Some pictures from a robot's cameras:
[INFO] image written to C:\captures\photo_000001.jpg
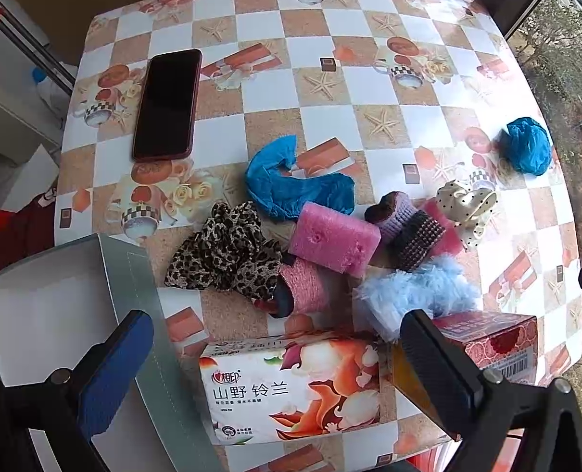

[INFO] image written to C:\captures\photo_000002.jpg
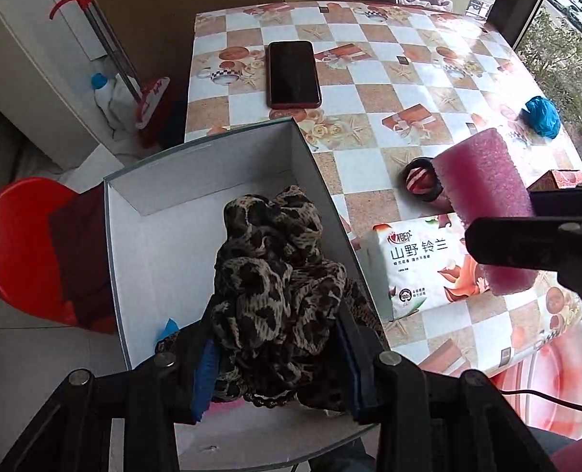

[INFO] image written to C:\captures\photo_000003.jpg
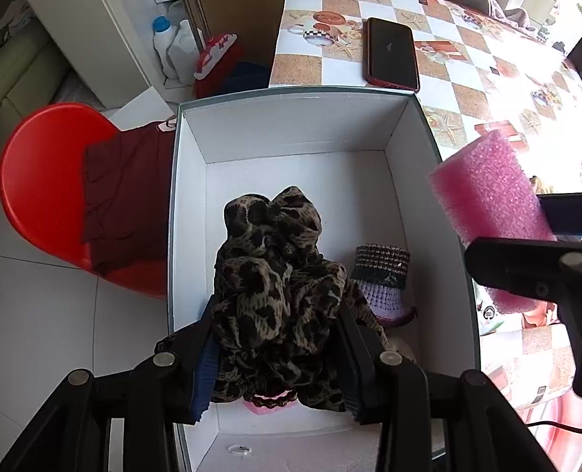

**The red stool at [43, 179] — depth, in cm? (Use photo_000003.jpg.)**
41.2 centimeters

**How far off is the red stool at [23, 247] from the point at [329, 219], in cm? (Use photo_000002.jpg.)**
62.8 centimeters

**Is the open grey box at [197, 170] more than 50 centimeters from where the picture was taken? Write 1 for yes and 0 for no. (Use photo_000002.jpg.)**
0

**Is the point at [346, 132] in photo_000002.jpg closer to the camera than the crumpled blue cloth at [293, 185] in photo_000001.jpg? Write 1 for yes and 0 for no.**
0

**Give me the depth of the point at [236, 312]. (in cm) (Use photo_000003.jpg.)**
8.6 centimeters

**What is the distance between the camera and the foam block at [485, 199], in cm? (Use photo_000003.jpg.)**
9.0 centimeters

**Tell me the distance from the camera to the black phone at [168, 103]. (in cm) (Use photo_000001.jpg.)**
31.2 centimeters

